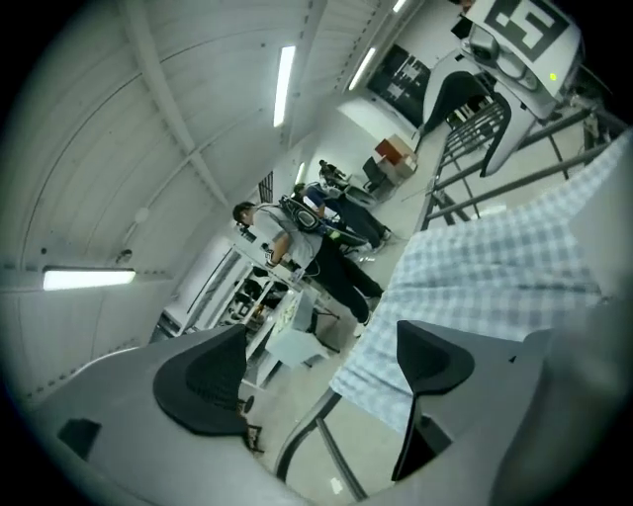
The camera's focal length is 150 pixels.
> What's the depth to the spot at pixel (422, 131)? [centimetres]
382
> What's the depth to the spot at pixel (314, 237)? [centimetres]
128
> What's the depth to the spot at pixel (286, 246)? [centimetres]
124
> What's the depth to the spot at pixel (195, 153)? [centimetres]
126
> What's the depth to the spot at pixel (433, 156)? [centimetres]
245
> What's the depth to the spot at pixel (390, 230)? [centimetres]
225
